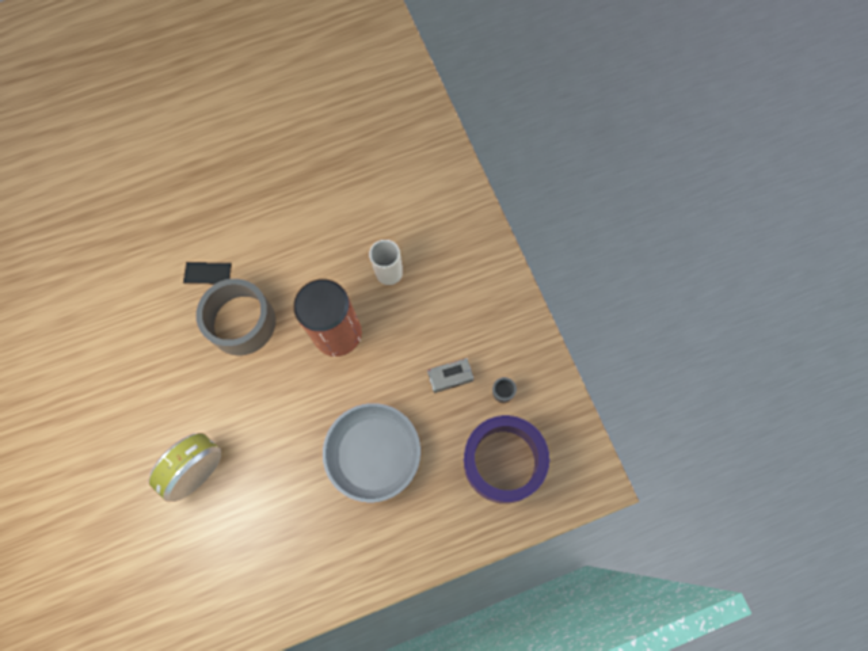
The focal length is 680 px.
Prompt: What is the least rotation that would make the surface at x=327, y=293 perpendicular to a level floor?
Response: Approx. 90 degrees.

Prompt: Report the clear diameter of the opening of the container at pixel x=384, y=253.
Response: Approx. 1.4 inches.

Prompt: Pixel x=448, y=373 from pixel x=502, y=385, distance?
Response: Approx. 2.9 inches.

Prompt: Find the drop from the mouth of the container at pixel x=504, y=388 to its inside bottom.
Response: Approx. 0.9 inches.

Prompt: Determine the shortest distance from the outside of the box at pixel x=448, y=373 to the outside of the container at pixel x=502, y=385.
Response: Approx. 1.0 inches.

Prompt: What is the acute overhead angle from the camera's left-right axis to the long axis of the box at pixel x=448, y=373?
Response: Approx. 17 degrees.

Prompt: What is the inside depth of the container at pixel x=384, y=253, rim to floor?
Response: Approx. 2.5 inches.

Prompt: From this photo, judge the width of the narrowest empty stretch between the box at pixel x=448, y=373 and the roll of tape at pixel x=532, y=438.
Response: Approx. 2.3 inches.

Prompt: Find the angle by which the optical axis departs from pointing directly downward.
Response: Approx. 18 degrees.

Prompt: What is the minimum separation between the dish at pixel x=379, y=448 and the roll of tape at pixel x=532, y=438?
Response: Approx. 2.1 inches.

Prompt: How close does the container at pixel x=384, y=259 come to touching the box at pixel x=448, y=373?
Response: Approx. 5.2 inches.

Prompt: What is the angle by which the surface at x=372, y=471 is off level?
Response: Approx. 0 degrees.

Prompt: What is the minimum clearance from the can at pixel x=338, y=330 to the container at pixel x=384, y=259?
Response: Approx. 2.3 inches.

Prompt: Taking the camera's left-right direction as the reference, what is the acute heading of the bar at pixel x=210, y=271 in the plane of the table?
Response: Approx. 2 degrees.

